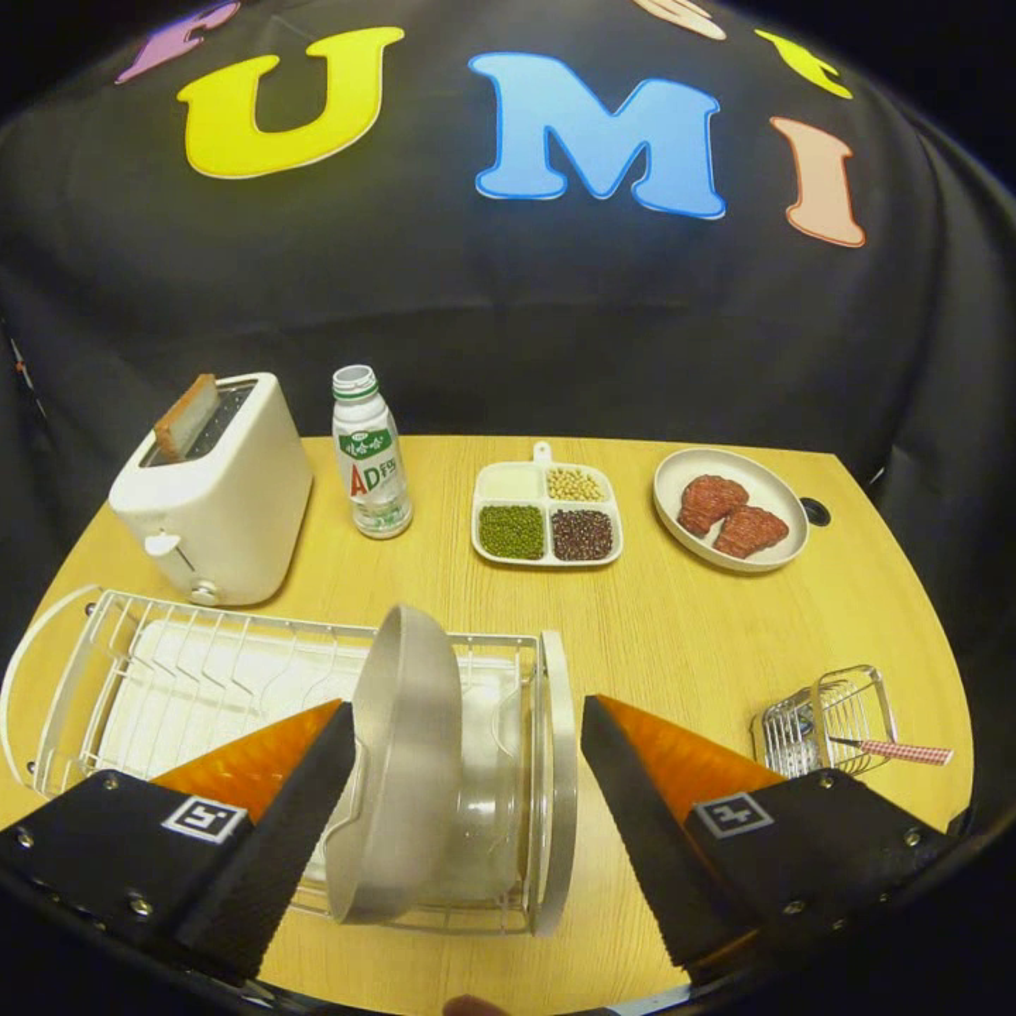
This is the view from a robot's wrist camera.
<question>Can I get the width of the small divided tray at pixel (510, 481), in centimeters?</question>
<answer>The small divided tray at pixel (510, 481): about 16.3 cm.</answer>
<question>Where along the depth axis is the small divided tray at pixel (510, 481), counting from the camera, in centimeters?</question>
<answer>Estimated at 54.7 cm.</answer>
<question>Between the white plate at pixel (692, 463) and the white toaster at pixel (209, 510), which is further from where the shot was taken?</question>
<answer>The white plate is further away.</answer>
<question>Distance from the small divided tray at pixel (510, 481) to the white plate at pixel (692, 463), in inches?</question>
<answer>That's roughly 9.9 in.</answer>
